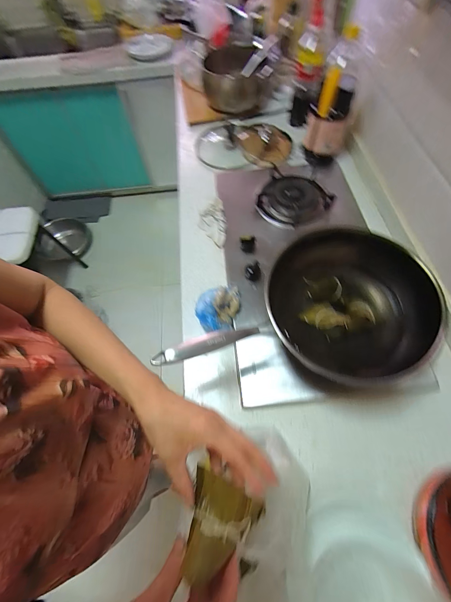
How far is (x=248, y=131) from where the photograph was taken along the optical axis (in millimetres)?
926

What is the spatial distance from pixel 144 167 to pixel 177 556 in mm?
1930

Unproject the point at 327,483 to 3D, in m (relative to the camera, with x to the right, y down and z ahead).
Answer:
(0.177, 0.315, 0.446)

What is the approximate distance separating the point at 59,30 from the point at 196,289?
155.3cm

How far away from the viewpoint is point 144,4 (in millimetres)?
1227

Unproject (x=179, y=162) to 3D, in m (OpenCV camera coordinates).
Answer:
(-0.180, -0.543, 1.012)

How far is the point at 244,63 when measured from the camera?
961 millimetres

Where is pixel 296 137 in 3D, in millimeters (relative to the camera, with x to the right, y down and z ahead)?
(270, -625, 985)

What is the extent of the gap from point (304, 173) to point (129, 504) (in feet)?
3.027

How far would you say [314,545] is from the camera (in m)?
0.391

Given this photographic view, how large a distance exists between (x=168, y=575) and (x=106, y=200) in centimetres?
202.7

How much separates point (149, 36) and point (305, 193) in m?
1.171

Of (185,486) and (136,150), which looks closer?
(185,486)

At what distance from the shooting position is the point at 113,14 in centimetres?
128.5

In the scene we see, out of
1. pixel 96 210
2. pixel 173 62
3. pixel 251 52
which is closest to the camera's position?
pixel 251 52

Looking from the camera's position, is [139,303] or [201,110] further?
[139,303]

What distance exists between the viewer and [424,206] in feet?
2.195

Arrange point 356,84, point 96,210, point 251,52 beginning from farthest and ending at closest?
point 96,210 > point 251,52 > point 356,84

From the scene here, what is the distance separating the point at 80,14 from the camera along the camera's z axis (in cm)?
118.3

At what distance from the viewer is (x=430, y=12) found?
543mm

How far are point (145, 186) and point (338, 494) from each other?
6.355ft

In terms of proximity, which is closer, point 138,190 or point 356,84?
point 356,84

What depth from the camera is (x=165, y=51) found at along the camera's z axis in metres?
1.217
